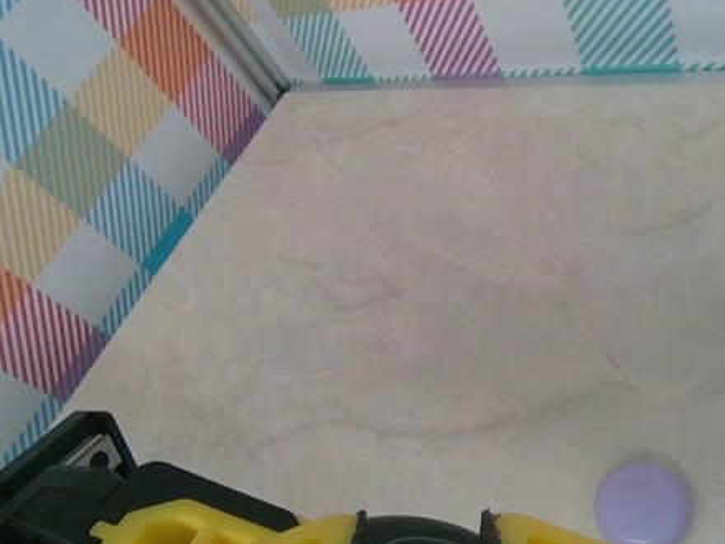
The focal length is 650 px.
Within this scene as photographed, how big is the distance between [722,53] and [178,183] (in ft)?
1.968

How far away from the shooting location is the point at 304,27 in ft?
2.491

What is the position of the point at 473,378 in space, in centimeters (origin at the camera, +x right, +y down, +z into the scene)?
(7.9, 7.5, 45.0)

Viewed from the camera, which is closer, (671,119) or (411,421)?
(411,421)

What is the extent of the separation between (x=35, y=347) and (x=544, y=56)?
599 mm

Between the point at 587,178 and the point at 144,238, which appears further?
the point at 144,238

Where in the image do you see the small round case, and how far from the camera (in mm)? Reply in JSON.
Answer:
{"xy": [646, 503], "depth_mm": 327}

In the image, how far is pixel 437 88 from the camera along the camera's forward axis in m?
0.702

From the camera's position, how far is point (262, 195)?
2.360 feet

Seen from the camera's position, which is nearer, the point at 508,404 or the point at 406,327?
the point at 508,404

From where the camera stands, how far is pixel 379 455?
0.451 m

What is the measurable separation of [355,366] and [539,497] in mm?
185

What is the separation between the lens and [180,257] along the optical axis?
727mm

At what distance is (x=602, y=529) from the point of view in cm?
33.3

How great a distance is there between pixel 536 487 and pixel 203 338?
1.179ft

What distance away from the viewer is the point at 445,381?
1.507 feet

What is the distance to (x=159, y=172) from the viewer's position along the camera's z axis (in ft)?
2.593

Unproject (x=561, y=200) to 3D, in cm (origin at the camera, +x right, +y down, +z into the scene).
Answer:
(15.7, -5.6, 50.4)
